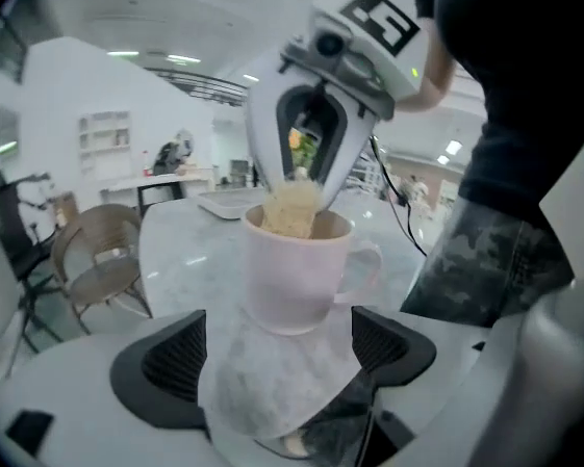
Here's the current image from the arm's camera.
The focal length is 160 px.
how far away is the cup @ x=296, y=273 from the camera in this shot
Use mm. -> 101 millimeters
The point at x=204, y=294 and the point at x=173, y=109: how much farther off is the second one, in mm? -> 1824 millimeters
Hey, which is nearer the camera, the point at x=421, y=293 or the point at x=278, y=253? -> the point at x=278, y=253
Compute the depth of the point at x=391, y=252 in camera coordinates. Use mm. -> 286 millimeters
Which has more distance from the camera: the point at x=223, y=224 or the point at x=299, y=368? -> the point at x=223, y=224
